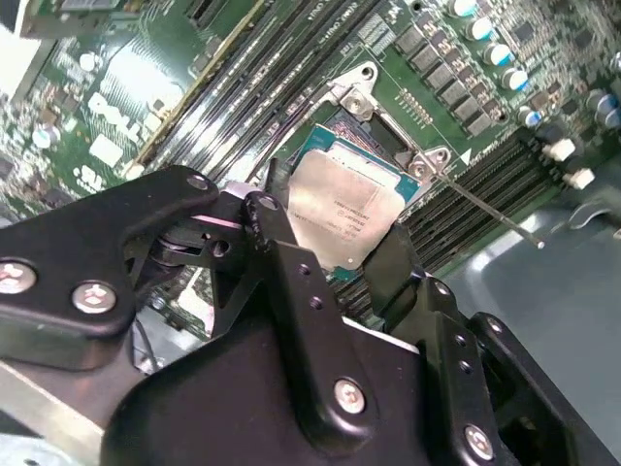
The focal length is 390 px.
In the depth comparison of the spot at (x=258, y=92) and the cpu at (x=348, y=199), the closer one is the cpu at (x=348, y=199).
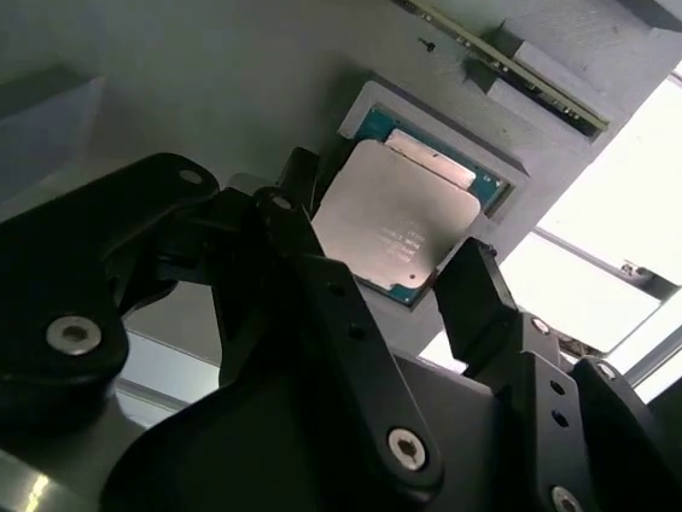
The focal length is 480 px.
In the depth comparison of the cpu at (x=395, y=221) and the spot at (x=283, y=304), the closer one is the spot at (x=283, y=304).
